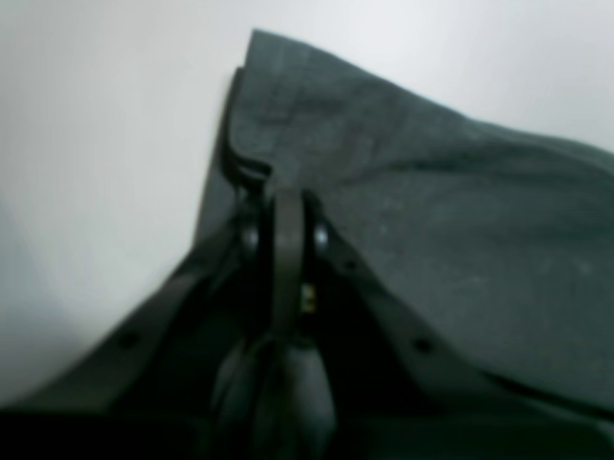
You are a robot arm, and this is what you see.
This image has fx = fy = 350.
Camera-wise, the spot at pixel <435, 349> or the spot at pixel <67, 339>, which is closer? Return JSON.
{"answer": "spot at pixel <435, 349>"}
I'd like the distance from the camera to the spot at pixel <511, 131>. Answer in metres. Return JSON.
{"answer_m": 0.124}
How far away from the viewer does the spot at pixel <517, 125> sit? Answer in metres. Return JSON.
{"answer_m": 0.124}
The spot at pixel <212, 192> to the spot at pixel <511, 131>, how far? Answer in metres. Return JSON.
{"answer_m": 0.103}
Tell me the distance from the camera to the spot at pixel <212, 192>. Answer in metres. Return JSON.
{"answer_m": 0.117}
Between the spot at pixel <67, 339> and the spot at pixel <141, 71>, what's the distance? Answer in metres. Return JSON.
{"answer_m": 0.101}
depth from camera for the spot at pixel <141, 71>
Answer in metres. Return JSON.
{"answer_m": 0.110}
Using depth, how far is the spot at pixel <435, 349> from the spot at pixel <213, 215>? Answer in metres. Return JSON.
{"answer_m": 0.082}
